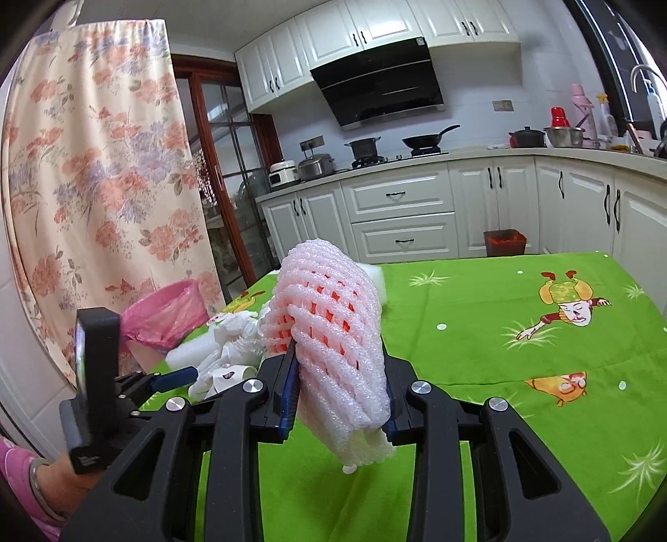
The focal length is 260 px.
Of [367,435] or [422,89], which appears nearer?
[367,435]

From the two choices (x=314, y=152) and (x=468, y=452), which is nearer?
(x=468, y=452)

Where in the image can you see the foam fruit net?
(333, 333)

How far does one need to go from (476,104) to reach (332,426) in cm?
226.7

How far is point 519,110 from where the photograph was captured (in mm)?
1313

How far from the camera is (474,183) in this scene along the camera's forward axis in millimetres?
1336

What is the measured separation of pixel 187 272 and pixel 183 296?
0.35 meters

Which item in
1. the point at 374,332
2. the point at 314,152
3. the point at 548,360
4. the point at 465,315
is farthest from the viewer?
the point at 314,152

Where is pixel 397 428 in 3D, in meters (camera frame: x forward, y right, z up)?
(0.063, 0.018, -0.044)

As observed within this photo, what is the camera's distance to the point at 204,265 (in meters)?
0.80

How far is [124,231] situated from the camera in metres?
0.52

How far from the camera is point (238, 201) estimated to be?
6.977 ft

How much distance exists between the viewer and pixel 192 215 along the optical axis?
0.76 m

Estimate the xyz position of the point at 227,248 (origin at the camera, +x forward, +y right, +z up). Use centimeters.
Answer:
(208.7, -93.1, 23.4)

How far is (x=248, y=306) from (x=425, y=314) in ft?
1.14

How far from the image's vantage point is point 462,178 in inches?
53.59

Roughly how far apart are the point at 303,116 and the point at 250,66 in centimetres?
75.7

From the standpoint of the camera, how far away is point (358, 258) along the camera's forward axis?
1.93 m
